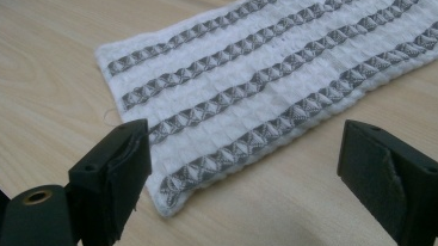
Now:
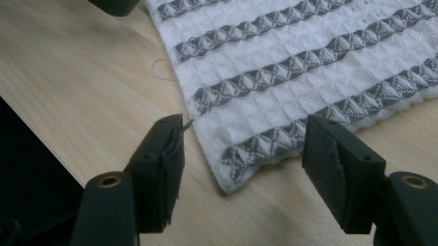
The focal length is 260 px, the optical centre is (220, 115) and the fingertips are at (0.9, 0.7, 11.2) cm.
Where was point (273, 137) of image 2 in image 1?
[201, 164]
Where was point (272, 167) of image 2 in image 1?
[205, 190]
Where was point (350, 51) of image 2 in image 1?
[268, 83]
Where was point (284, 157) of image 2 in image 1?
[211, 180]
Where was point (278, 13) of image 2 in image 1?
[210, 57]
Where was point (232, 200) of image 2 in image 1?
[172, 223]
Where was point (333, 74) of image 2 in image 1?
[255, 104]
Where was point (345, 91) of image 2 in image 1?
[264, 117]
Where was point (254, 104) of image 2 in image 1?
[187, 138]
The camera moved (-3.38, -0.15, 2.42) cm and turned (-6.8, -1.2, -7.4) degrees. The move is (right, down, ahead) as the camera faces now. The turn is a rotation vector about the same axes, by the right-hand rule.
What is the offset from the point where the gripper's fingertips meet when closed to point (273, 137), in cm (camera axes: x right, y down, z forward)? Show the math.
In image 1: (201, 164)
Lens distortion: small
With the camera's turn undone = (201, 164) rotated by (6.8, 1.2, 7.4) degrees = (203, 130)
Parallax in x = 203 - 273 = -70 px
Pixels from centre = 203 - 220 = -17 px
Depth = (focal length * move right - pixels from centre * move ahead) / parallax = (260 * (-3.38) - (-17) * 2.42) / (-70) = (-878.8 - (-41.14)) / (-70) = -837.66 / (-70) = 12.0 cm
Right of the camera = (x - centre x) * depth / focal length = (273 - 220) * 12.0 / 260 = 2.4 cm
Down from the camera = (y - centre y) * depth / focal length = (137 - 115) * 12.0 / 260 = 1.0 cm
Offset = (right, down, depth) - fingertips = (2.4, 1.0, 12.0) - (0.9, 0.7, 11.2) = (1.5, 0.3, 0.8) cm
Would closing now pinch that exact spot? maybe
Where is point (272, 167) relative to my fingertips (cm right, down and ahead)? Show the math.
In image 1: (205, 190)
Lens distortion: small
With the camera's turn undone = (205, 190) rotated by (6.8, 1.2, 7.4) degrees = (203, 155)
Parallax in x = 203 - 272 = -69 px
Pixels from centre = 203 - 220 = -17 px
Depth = (focal length * move right - pixels from centre * move ahead) / parallax = (260 * (-3.38) - (-17) * 2.42) / (-69) = (-878.8 - (-41.14)) / (-69) = -837.66 / (-69) = 12.1 cm
Right of the camera = (x - centre x) * depth / focal length = (272 - 220) * 12.1 / 260 = 2.4 cm
Down from the camera = (y - centre y) * depth / focal length = (167 - 115) * 12.1 / 260 = 2.4 cm
Offset = (right, down, depth) - fingertips = (2.4, 2.4, 12.1) - (0.9, 0.7, 11.2) = (1.5, 1.7, 0.9) cm
Would closing now pinch that exact spot? no
